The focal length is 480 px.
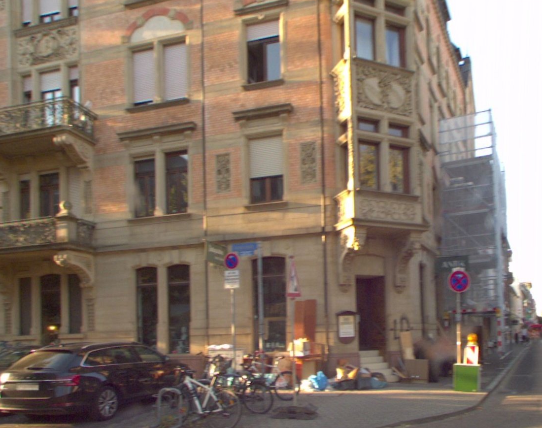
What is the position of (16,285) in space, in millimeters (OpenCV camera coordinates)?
(-9107, 2663, 18233)

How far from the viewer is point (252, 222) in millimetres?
15192

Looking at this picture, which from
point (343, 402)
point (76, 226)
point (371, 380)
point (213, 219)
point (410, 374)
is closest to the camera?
point (343, 402)

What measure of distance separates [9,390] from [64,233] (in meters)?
8.39

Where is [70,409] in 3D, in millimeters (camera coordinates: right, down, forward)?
(-3523, 3389, 8311)

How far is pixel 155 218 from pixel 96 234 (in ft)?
7.80

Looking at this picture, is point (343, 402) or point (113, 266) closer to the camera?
point (343, 402)

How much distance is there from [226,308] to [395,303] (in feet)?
17.4

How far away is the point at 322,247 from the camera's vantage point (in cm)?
1425

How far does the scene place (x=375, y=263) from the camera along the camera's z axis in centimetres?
1471

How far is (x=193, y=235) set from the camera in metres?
16.0

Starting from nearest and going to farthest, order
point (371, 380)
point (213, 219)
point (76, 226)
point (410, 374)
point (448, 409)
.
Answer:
point (448, 409), point (371, 380), point (410, 374), point (213, 219), point (76, 226)

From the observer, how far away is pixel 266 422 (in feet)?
26.0

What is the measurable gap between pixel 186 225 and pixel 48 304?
334 inches

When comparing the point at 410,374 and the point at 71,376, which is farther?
the point at 410,374

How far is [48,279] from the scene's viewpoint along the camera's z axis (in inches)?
818

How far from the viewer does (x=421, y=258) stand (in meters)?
16.3

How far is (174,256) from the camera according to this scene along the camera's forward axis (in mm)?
15974

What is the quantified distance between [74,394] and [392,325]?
9.29 metres

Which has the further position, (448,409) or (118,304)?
(118,304)

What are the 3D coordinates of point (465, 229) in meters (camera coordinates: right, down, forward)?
(8.02, 0.57, 19.19)

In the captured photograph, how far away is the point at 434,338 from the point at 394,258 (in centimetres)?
462

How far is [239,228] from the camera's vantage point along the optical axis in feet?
50.4
